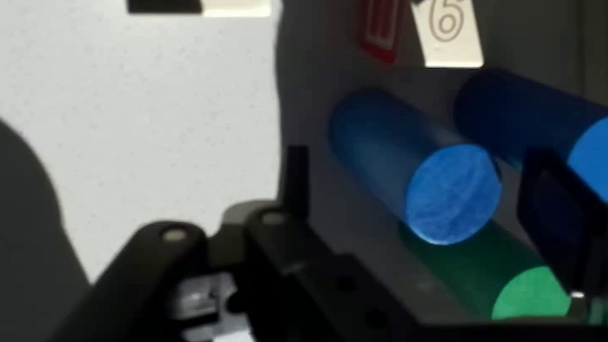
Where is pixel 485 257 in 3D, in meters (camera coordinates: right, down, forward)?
(0.056, 0.027, 0.194)

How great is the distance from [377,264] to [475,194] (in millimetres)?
82

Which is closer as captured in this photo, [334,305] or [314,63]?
[334,305]

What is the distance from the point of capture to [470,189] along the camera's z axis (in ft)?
0.540

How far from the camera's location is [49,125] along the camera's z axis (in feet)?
0.601

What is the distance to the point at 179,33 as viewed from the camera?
0.185 m

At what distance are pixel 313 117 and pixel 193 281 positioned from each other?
0.107 m

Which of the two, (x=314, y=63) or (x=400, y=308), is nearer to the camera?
(x=400, y=308)

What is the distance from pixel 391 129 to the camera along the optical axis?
17.9 cm

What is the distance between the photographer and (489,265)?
0.628 ft

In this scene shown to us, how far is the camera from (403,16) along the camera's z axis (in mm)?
173

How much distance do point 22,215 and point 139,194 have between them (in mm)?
35

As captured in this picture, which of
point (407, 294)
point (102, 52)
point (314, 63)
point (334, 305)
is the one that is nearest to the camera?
point (334, 305)

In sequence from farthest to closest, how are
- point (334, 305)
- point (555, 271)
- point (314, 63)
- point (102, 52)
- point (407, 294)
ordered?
point (407, 294) > point (314, 63) > point (102, 52) > point (555, 271) > point (334, 305)

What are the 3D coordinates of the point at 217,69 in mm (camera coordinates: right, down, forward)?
(-27, -32, 192)

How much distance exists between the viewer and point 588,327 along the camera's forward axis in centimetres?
9.9

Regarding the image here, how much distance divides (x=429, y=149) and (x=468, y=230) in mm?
26

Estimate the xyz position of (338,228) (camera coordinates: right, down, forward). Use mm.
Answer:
(13, 21, 228)

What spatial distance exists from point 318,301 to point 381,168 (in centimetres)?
8.8

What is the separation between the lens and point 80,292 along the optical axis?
0.679 ft

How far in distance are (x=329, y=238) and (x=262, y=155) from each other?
43mm

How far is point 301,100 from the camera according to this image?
0.672 ft

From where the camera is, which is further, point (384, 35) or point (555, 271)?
point (384, 35)
